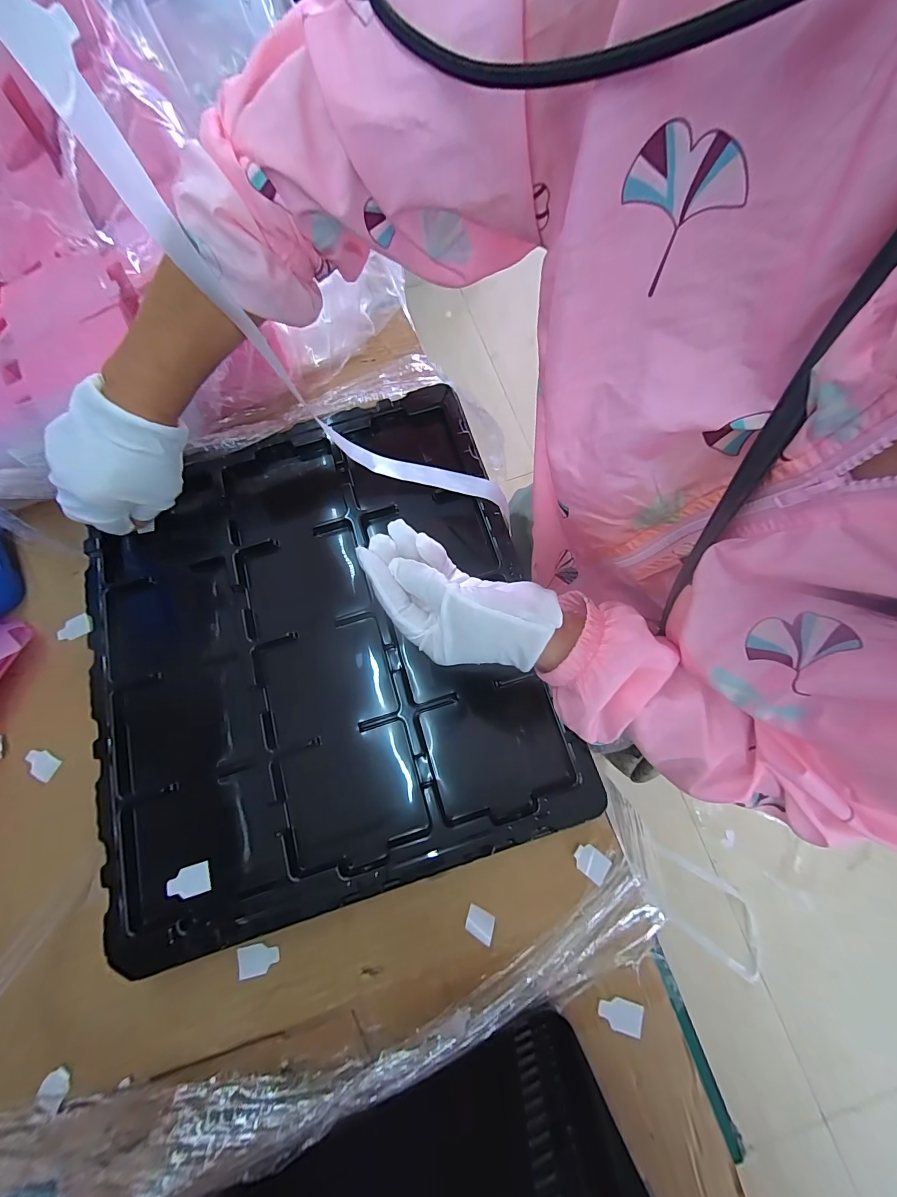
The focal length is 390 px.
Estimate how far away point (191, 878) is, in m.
0.265
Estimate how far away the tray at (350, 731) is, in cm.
31.2
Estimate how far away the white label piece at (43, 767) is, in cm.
31.0
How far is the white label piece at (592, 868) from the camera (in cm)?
27.1
